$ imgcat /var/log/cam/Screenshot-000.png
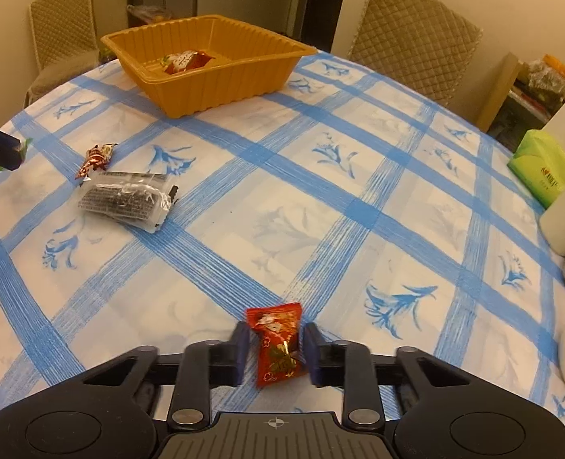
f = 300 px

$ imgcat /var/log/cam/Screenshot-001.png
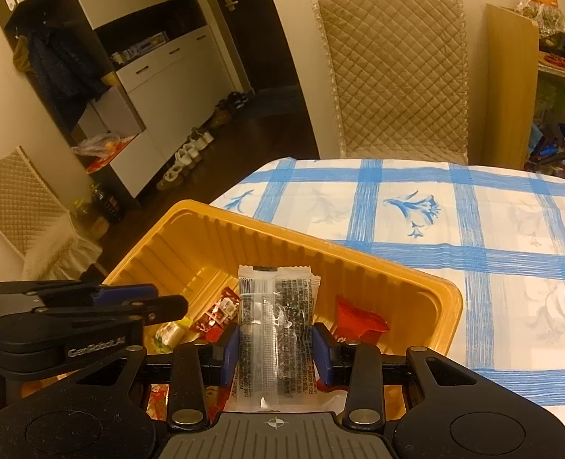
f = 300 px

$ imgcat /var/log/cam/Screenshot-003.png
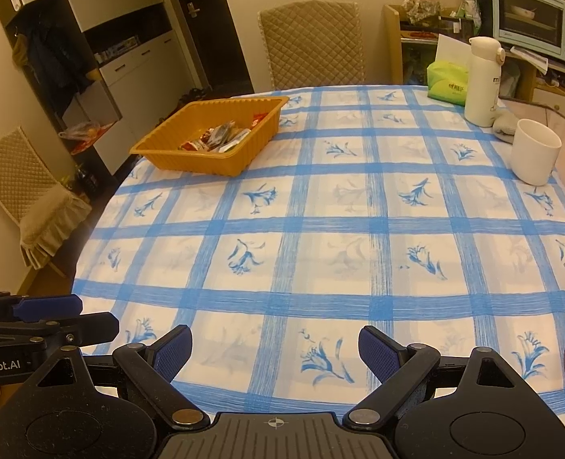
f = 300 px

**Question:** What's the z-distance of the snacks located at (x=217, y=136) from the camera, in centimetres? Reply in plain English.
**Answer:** The camera is 56.6 centimetres from the snacks located at (x=217, y=136).

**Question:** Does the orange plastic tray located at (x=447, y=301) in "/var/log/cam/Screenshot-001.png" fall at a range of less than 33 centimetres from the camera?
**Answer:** Yes

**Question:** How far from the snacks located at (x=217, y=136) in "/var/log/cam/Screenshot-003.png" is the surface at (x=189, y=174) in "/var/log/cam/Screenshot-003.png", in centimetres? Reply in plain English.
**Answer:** Estimated: 9.5 centimetres.

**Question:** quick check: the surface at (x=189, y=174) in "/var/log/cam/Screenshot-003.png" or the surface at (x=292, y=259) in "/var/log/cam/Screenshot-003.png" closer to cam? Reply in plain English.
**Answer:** The surface at (x=292, y=259) in "/var/log/cam/Screenshot-003.png" is closer to the camera.

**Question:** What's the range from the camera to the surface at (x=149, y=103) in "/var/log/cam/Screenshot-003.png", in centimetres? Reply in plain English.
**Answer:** Roughly 240.4 centimetres.

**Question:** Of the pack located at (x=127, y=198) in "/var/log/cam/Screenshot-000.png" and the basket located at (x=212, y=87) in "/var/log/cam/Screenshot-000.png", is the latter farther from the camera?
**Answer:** Yes

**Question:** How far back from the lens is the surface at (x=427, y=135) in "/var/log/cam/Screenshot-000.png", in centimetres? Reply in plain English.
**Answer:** About 36.8 centimetres.

